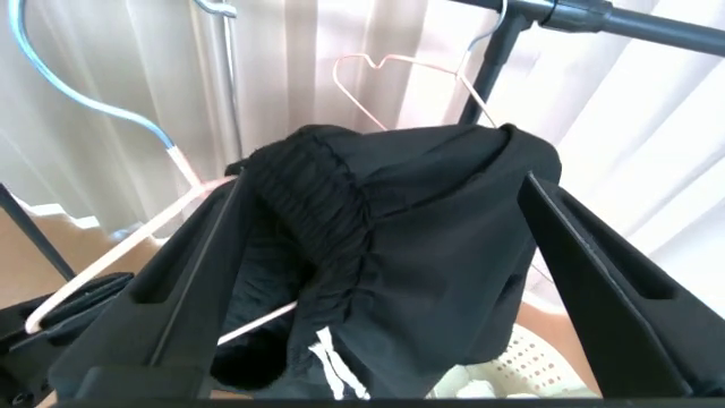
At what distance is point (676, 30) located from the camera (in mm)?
327

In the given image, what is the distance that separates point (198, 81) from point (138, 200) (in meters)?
0.55

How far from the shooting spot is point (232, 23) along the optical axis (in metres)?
0.73

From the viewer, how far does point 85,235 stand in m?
1.34

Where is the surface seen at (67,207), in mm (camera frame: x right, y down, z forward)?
(-1009, 12, 1219)

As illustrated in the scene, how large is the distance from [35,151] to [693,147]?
5.705ft

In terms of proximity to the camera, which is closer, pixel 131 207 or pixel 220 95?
pixel 220 95

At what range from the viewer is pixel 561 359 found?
3.450 feet

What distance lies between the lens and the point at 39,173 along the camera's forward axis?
1099mm

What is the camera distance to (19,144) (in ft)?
3.32

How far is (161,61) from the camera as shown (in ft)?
2.60

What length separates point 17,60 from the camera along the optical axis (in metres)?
0.81

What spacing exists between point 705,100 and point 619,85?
0.19 m

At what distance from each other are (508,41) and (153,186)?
1096mm

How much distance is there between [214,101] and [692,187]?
123.8cm

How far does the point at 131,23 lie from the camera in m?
0.73

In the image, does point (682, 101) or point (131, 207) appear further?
point (131, 207)

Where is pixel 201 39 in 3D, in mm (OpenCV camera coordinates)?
(-335, -345, 748)

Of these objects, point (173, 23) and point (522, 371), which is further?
point (522, 371)

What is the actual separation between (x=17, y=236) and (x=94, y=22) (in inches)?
44.21

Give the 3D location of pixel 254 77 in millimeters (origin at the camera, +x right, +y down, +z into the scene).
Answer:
(-243, -288, 818)
